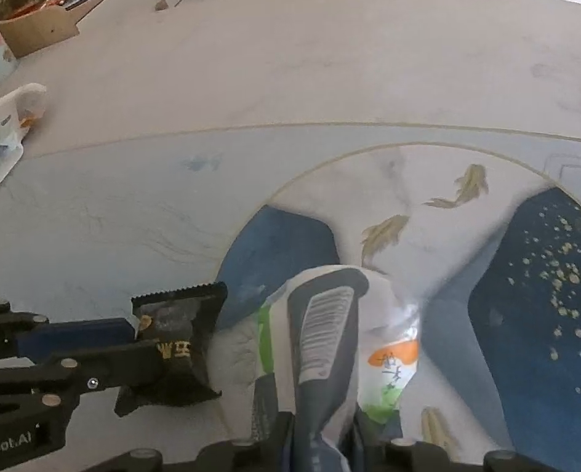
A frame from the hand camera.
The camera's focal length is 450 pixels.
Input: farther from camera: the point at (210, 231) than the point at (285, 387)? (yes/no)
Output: Yes
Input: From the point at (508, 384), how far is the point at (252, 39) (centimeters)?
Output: 41.8 centimeters
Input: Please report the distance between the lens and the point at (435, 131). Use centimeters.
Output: Somewhere near 31.4 centimeters.
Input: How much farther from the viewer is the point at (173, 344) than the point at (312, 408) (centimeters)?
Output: Something like 10.1 centimeters.
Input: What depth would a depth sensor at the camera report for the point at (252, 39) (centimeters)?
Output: That's 46.3 centimeters.
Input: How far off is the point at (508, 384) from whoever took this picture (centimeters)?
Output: Around 19.3 centimeters.
